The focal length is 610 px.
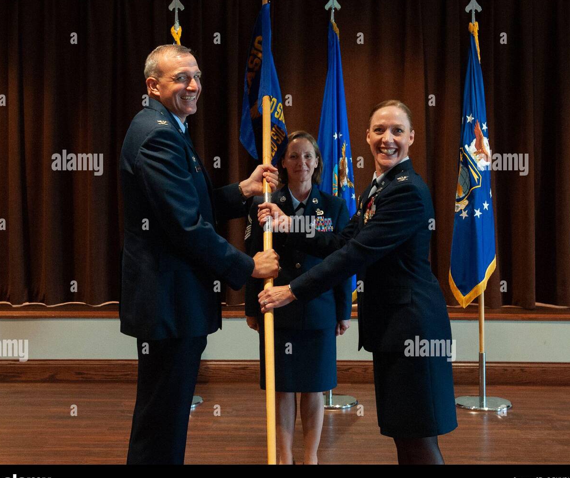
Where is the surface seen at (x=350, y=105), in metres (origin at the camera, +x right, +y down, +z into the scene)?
(0.55, -1.13, 5.15)

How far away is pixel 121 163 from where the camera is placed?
2158 mm

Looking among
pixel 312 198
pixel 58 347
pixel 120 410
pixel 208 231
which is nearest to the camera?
pixel 208 231

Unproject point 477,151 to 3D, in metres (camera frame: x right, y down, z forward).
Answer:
(1.33, -0.60, 4.23)

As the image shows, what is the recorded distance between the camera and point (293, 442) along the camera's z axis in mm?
3317

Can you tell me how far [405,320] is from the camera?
204cm

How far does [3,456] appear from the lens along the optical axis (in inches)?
125

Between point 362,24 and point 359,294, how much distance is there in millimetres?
3443

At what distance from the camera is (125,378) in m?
4.71

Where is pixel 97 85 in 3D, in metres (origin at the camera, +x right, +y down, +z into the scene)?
(-1.57, -1.29, 5.13)

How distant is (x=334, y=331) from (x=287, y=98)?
271cm

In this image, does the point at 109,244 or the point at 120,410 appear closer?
the point at 120,410

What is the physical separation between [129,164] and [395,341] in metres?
1.09

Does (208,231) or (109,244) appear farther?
(109,244)

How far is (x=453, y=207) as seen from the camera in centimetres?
506

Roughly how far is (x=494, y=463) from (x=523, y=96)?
10.1ft

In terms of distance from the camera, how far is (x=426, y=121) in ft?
16.6

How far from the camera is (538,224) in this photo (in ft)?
16.7

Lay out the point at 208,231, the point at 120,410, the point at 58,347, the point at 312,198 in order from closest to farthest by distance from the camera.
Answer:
the point at 208,231, the point at 312,198, the point at 120,410, the point at 58,347

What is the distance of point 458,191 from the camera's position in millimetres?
4309

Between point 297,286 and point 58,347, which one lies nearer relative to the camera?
point 297,286

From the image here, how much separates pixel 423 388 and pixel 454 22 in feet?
12.6

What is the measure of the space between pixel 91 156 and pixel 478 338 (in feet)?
11.4
